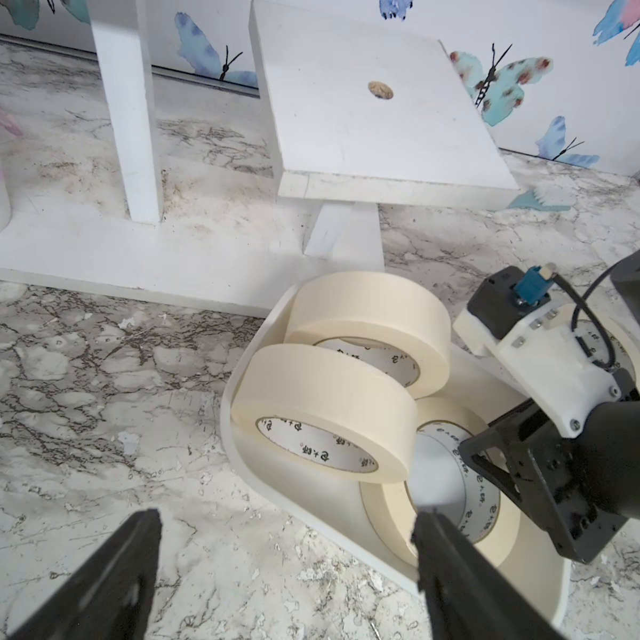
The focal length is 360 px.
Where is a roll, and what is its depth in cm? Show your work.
Position in the image: (372, 316)
Edge pixels: (299, 290), (448, 355)
Size in the image = √((448 − 299)² + (355 − 290)²) = 163 px
True size ≈ 10.2 cm
Depth = focal length × true size / size in the image = 360 × 10.2 / 163 = 22.5 cm
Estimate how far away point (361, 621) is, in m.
0.246
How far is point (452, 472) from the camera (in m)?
0.272
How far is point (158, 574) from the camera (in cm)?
23.1
